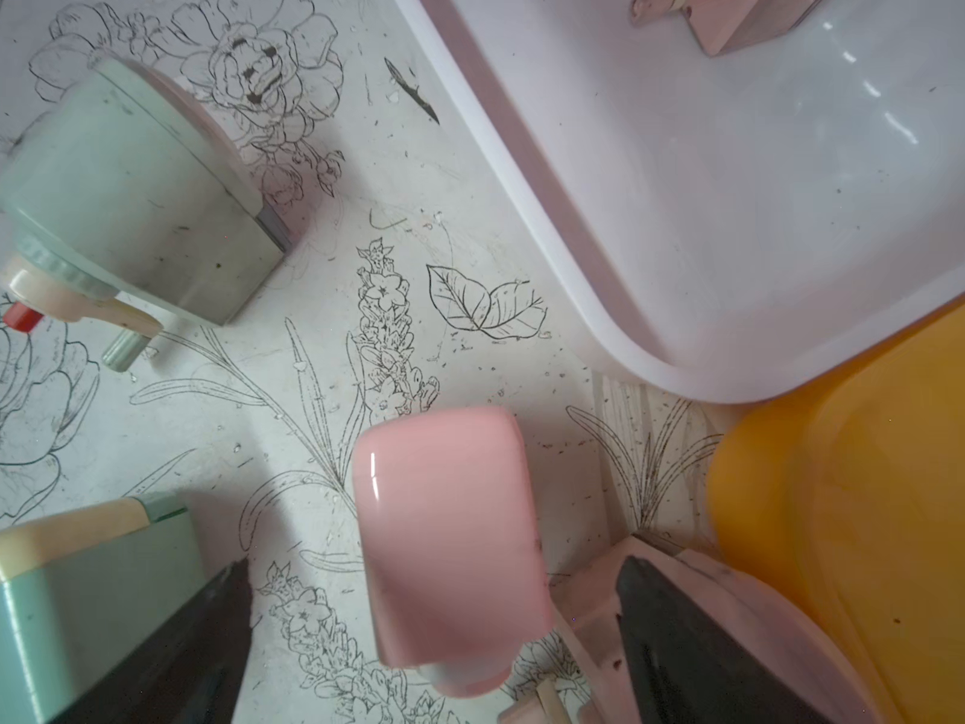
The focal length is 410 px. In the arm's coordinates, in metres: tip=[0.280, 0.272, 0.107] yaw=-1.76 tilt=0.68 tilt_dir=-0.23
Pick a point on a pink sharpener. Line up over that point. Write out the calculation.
Pink sharpener: pixel (452, 549)
Spot straight below the gripper: (436, 561)
Error right in the image ≈ 0.006 m
Error up in the image ≈ 0.003 m
Image right, in the arm's axes = (cos(yaw), sin(yaw)) = (cos(-1.76), sin(-1.76)) = (-0.188, -0.982)
Image up, in the arm's axes = (-sin(yaw), cos(yaw)) = (0.982, -0.188)
Move = error right × image right + error up × image up = 0.006 × (-0.188, -0.982) + 0.003 × (0.982, -0.188) = (0.002, -0.006) m
Goal = tip + move = (0.280, 0.272) + (0.002, -0.006) = (0.282, 0.266) m
Length of the move = √(0.002² + (-0.006)²) = 0.006 m
Lined up to begin with (within 0.02 m)? 0.006 < 0.02, so yes
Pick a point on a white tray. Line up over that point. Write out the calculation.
White tray: pixel (766, 200)
Spot straight below the gripper: (436, 561)
Error right in the image ≈ 0.178 m
Error up in the image ≈ 0.154 m
Image right, in the arm's axes = (cos(yaw), sin(yaw)) = (cos(-1.76), sin(-1.76)) = (-0.188, -0.982)
Image up, in the arm's axes = (-sin(yaw), cos(yaw)) = (0.982, -0.188)
Move = error right × image right + error up × image up = 0.178 × (-0.188, -0.982) + 0.154 × (0.982, -0.188) = (0.118, -0.204) m
Goal = tip + move = (0.280, 0.272) + (0.118, -0.204) = (0.398, 0.068) m
Length of the move = √(0.118² + (-0.204)²) = 0.236 m
Lined up to begin with (within 0.02 m)? 0.236 ≥ 0.02, so no
